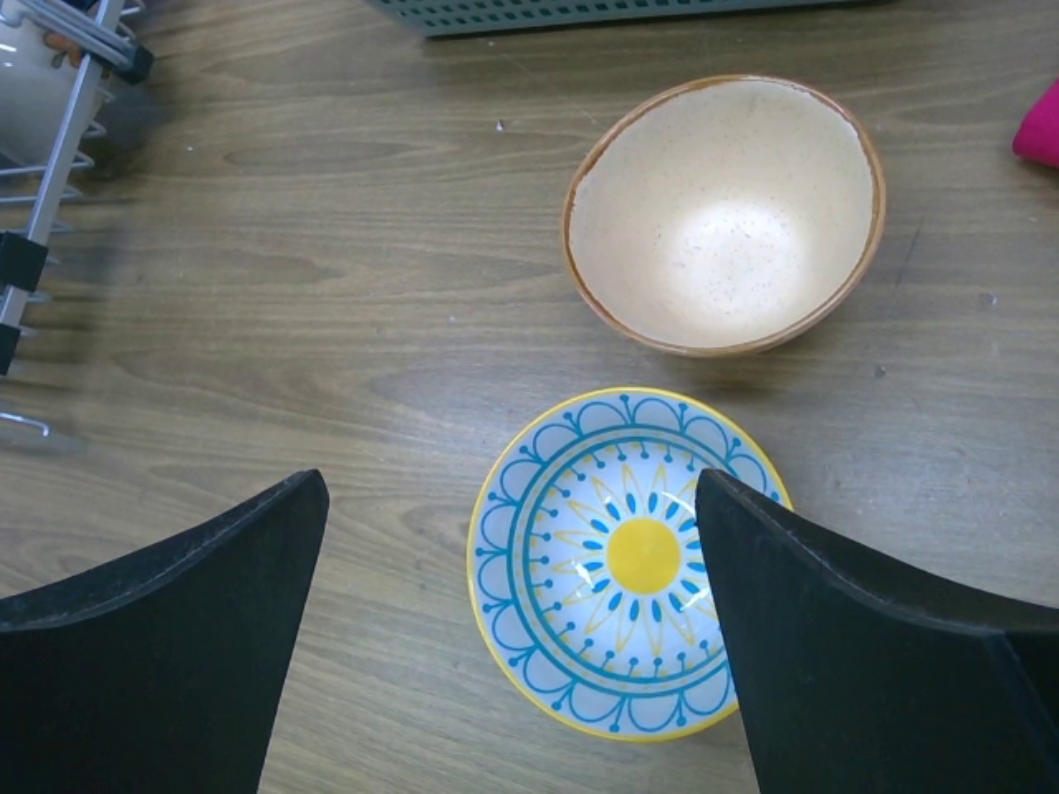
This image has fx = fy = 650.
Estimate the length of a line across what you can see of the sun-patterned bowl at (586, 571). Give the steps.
Actual size ≈ 12.2 cm
Opposite edges: (575, 726), (661, 391)
Size in pixels = √((661 - 575)² + (726 - 391)²) = 346 px
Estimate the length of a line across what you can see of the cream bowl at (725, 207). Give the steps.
Actual size ≈ 11.4 cm
Opposite edges: (565, 215), (884, 215)
Size in pixels = 884 - 565 = 319 px
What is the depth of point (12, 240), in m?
0.380
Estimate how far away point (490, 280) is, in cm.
34.3
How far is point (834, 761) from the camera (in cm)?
8.1
